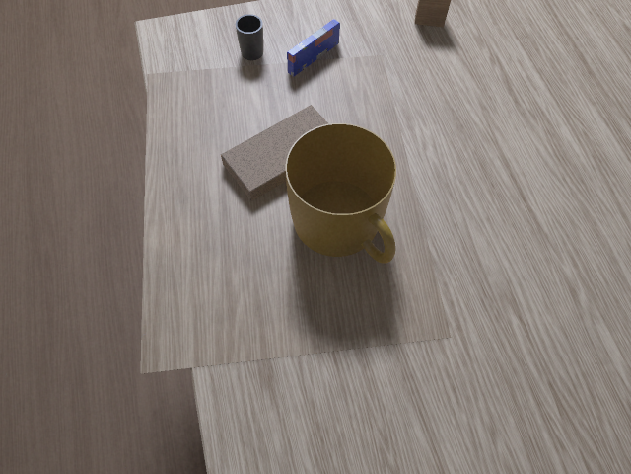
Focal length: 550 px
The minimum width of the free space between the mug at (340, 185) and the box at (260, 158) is 2 cm.
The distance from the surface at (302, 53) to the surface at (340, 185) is 17 cm.
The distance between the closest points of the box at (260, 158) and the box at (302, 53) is 6 cm.
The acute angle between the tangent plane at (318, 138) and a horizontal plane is 90 degrees.
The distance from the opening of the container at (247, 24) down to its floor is 4 cm.
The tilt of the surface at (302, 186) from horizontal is 84 degrees.
